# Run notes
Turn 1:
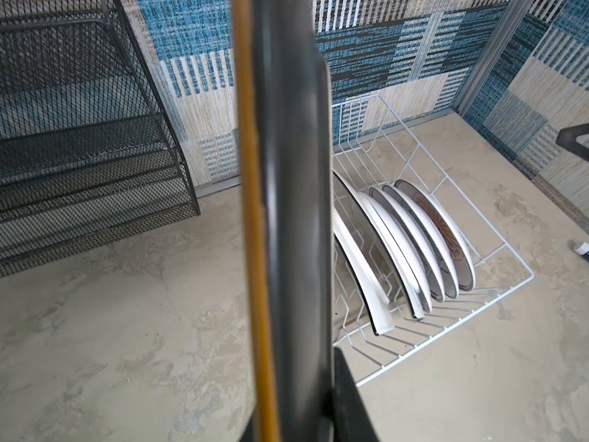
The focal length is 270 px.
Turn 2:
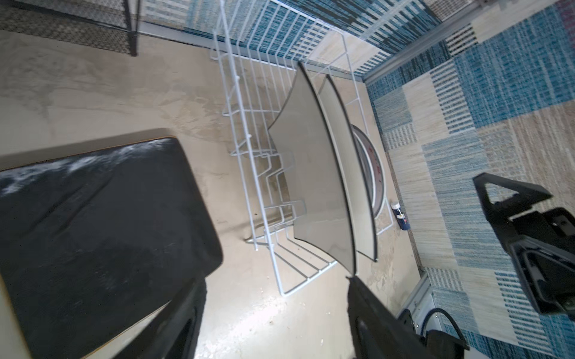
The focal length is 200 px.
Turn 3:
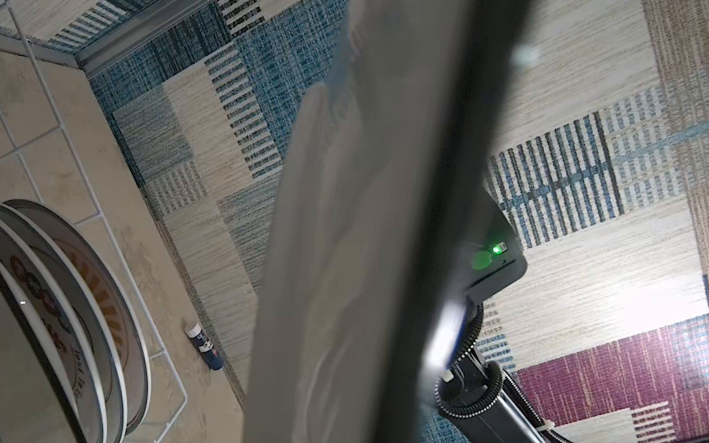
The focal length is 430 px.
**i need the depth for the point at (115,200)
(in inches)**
24 inches.

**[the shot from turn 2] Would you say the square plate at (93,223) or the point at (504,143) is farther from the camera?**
The point at (504,143).

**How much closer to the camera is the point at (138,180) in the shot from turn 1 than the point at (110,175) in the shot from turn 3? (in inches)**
5 inches.

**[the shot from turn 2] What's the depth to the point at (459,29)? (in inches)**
23 inches.

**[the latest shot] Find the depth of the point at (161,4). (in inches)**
27 inches.

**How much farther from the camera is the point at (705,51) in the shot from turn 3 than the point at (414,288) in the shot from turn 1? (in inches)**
18 inches.

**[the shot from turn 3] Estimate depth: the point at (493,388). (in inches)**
16 inches.

